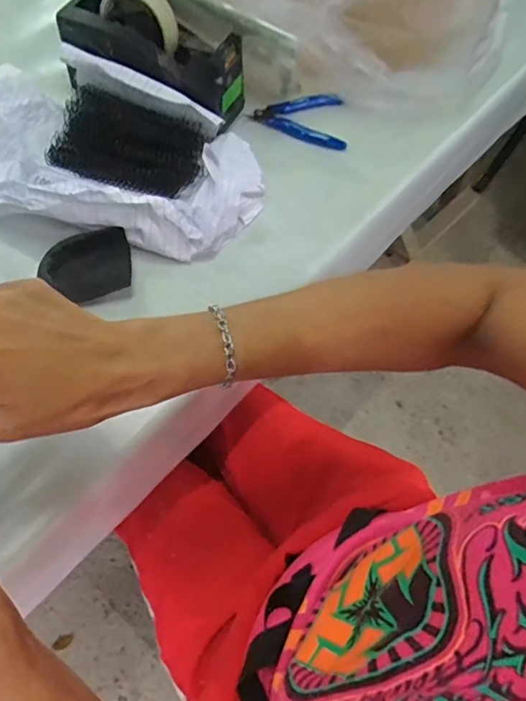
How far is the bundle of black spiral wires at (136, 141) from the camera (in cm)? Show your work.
Edge pixels: (63, 121), (201, 174)
True size ≈ 16.3 cm
Size in the image = √((201 - 63)² + (174 - 121)²) = 148 px
Focal length ≈ 500 px
Depth = focal length · true size / size in the image = 500 · 16.3 / 148 = 55.1 cm
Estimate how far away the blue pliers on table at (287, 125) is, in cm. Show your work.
Edge pixels: (249, 116), (346, 147)
True size ≈ 12.2 cm
Size in the image = √((346 - 249)² + (147 - 116)²) = 102 px
Depth = focal length · true size / size in the image = 500 · 12.2 / 102 = 59.8 cm
